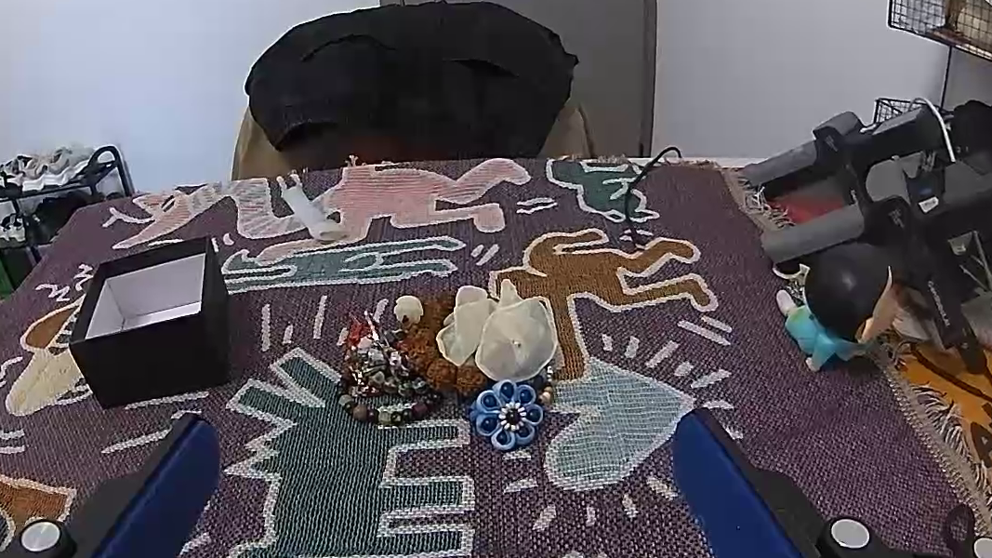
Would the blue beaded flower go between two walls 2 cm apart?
No

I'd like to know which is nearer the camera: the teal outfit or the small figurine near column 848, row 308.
small figurine

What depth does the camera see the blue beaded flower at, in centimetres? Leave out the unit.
31

